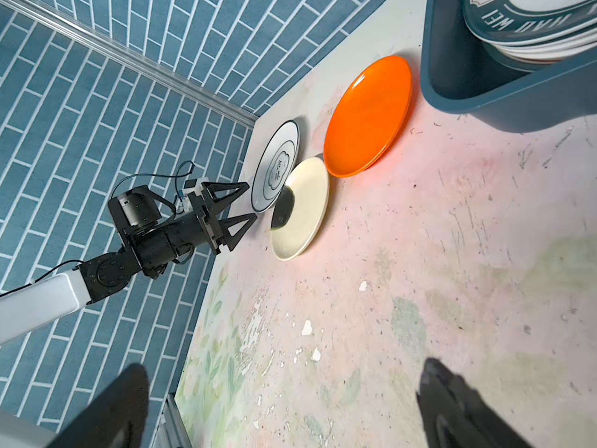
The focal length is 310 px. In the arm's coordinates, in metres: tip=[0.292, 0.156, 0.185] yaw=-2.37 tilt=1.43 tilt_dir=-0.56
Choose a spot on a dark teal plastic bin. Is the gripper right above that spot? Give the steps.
Dark teal plastic bin: at (504, 93)
Going straight down, the gripper lands at: (573, 446)
Offset right in the image: about 0.087 m, after correcting for the viewing angle (in raw pixels, the point is left of the landing spot)
Offset up in the image: about 0.126 m
Image right, in the arm's axes = (cos(yaw), sin(yaw)) = (cos(-2.37), sin(-2.37)) = (-0.717, -0.697)
Image up, in the arm's axes = (-sin(yaw), cos(yaw)) = (0.697, -0.717)
Move = offset right * image right + offset up * image up = 0.087 * (-0.717, -0.697) + 0.126 * (0.697, -0.717) = (0.025, -0.151) m
Target = tip + move = (0.292, 0.156) + (0.025, -0.151) = (0.317, 0.005) m
Distance to move = sqrt(0.025^2 + (-0.151)^2) = 0.153 m
Lined up (within 0.02 m)? 0.153 >= 0.02, so no
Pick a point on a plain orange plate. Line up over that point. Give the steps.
Plain orange plate: at (374, 105)
Going straight down, the gripper lands at: (573, 446)
Offset right in the image: about -0.009 m
Offset up in the image: about 0.332 m
Image right, in the arm's axes = (cos(yaw), sin(yaw)) = (cos(-2.37), sin(-2.37)) = (-0.717, -0.697)
Image up, in the arm's axes = (-sin(yaw), cos(yaw)) = (0.697, -0.717)
Move = offset right * image right + offset up * image up = -0.009 * (-0.717, -0.697) + 0.332 * (0.697, -0.717) = (0.238, -0.232) m
Target = tip + move = (0.292, 0.156) + (0.238, -0.232) = (0.530, -0.076) m
Distance to move = sqrt(0.238^2 + (-0.232)^2) = 0.332 m
Lined up before the move (within 0.02 m)? 0.332 >= 0.02, so no
